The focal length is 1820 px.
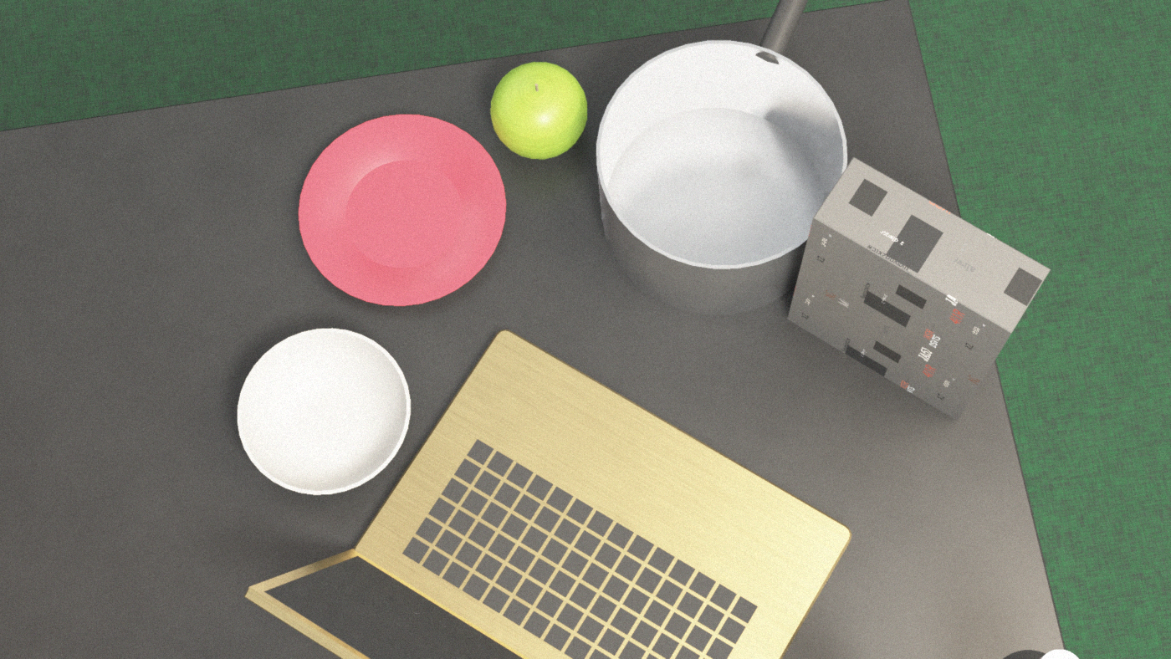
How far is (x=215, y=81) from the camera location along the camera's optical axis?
2484mm

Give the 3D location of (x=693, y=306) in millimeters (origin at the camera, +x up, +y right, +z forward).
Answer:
(19, 90, 1511)

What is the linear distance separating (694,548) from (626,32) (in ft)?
3.934

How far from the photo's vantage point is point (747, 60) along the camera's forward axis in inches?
59.10

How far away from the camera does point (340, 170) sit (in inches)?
61.60

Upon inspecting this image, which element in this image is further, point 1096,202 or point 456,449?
point 1096,202

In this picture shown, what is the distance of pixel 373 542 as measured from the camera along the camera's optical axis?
145.5 centimetres

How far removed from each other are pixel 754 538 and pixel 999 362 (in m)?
0.972

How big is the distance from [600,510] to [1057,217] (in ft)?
3.782

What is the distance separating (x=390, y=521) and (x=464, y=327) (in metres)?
0.178

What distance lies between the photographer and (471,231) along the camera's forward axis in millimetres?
1545

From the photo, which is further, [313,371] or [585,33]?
[585,33]

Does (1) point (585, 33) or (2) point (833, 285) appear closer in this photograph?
(2) point (833, 285)

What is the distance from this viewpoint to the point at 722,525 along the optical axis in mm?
1454

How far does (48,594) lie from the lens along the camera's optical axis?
4.787 feet

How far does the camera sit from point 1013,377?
2.322 metres

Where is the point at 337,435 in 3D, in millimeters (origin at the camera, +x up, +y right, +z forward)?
(-87, -204, 1494)
